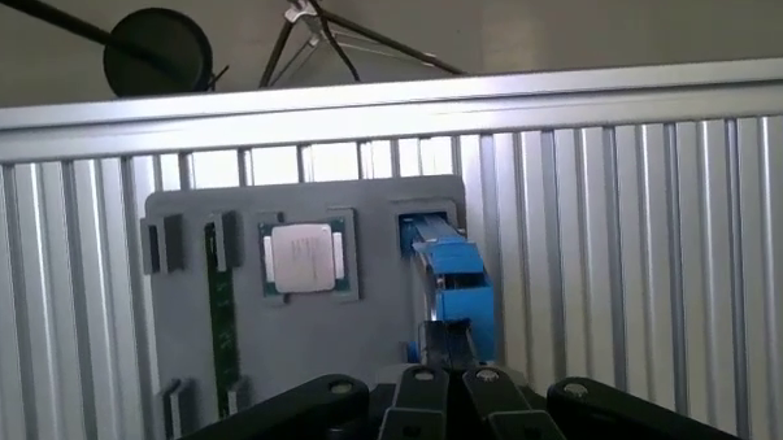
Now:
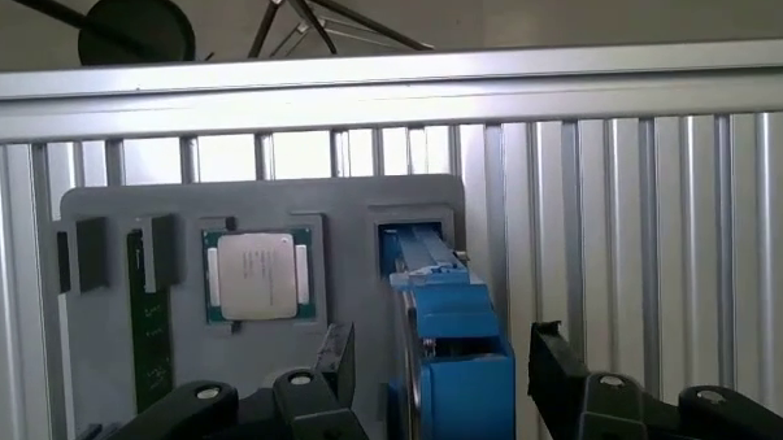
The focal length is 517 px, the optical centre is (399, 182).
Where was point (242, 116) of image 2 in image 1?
[286, 131]
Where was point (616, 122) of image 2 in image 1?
[584, 131]
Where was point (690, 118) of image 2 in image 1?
[644, 126]
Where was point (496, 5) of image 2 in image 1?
[494, 15]
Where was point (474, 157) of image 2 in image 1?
[472, 161]
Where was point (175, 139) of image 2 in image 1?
[234, 151]
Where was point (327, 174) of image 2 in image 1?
[355, 177]
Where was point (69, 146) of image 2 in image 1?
[150, 158]
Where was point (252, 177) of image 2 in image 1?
[295, 180]
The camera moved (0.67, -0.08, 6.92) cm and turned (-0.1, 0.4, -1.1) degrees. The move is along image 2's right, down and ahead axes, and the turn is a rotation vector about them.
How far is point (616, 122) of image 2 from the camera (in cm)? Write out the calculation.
Match in image 1: (584, 131)
Lens distortion: small
With the camera's turn undone = (584, 131) rotated by (0.1, -0.4, 1.1) degrees = (581, 134)
Shift in x = 581 − 616 = -35 px
Pixels from centre = 581 − 399 = 182 px
Depth = (focal length × move right − pixels from centre × move ahead) / shift = (517 × 0.67 − 182 × 6.92) / (-35) = (346.39 − 1259.44) / (-35) = -913.05 / (-35) = 26.1 cm
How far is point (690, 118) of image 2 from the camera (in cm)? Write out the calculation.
Match in image 1: (644, 126)
Lens distortion: small
With the camera's turn undone = (644, 126) rotated by (0.1, -0.4, 1.1) degrees = (641, 130)
Shift in x = 641 − 690 = -49 px
Pixels from centre = 641 − 399 = 242 px
Depth = (focal length × move right − pixels from centre × move ahead) / shift = (517 × 0.67 − 242 × 6.92) / (-49) = (346.39 − 1674.64) / (-49) = -1328.25 / (-49) = 27.1 cm
